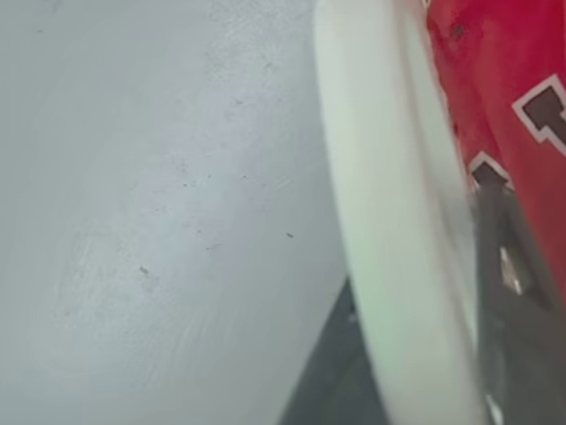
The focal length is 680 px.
Looking at this photo, what's the depth of the point at 62,61 (cm)?
42.0 cm.
Looking at this photo, what's the depth of the point at 61,168 (cm)?
42.1 cm.
Looking at this photo, what's the depth of the point at 47,290 (cm)?
42.8 cm.
Looking at this photo, what's the depth of the point at 71,308 (cm)?
42.5 cm.
Looking at this photo, what's the depth of the point at 143,62 (cm)?
40.4 cm.
